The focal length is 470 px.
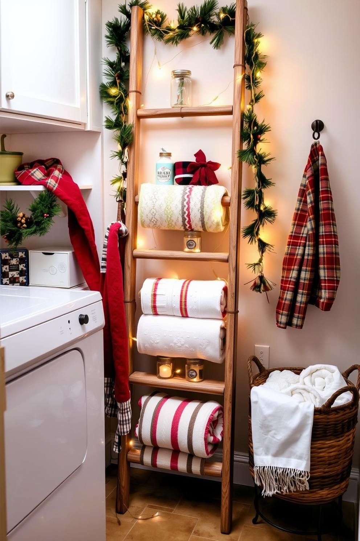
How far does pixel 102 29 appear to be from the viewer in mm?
2016

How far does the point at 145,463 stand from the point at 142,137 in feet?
4.48

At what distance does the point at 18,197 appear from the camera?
2133 mm

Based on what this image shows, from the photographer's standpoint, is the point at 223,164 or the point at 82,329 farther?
the point at 223,164

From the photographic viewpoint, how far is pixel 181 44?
195cm

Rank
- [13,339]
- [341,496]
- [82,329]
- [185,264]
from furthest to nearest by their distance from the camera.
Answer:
[185,264]
[341,496]
[82,329]
[13,339]

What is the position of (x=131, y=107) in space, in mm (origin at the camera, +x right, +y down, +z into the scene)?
(-196, -651, 1882)

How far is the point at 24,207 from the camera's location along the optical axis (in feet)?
6.98

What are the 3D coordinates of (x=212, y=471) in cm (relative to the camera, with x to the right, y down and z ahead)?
(12, 78, 182)

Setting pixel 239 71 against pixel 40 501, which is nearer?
pixel 40 501

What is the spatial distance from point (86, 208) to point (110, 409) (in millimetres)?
809

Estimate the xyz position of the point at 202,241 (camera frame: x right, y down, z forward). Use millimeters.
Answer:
(96, -124, 2010)

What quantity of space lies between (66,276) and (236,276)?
68 centimetres

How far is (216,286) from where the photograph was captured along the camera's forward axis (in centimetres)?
179

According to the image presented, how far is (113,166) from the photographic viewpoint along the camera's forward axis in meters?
2.09

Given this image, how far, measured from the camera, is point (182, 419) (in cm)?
181

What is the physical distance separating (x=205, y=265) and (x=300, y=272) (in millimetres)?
415

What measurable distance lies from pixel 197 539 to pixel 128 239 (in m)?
1.16

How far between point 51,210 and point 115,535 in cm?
123

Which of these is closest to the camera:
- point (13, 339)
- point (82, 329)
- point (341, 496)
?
point (13, 339)

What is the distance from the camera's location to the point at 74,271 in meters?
1.93

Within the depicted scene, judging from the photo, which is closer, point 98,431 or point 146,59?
point 98,431

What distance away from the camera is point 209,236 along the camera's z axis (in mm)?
1996
